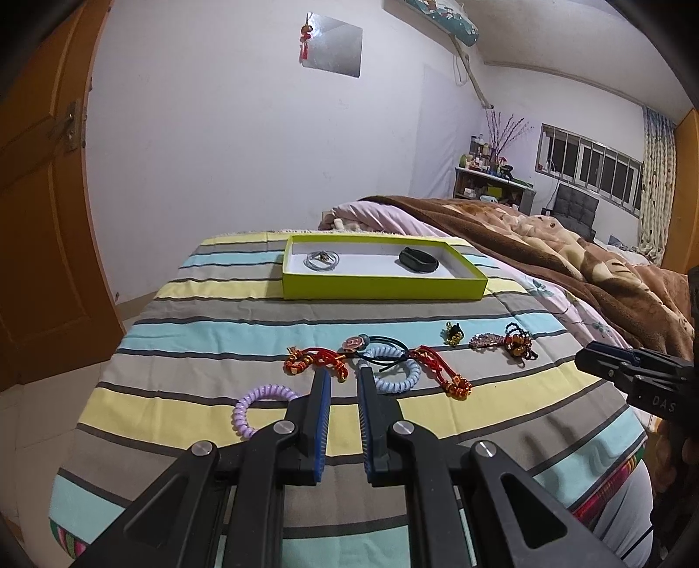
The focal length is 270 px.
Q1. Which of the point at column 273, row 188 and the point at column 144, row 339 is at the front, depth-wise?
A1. The closer one is the point at column 144, row 339.

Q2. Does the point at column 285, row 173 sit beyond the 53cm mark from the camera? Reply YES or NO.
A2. YES.

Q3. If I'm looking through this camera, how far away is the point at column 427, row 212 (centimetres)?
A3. Estimated at 79cm.

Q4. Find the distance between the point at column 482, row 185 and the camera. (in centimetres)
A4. Approximately 225cm.

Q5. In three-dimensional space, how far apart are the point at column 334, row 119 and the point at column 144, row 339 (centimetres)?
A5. Around 153cm, point to point.

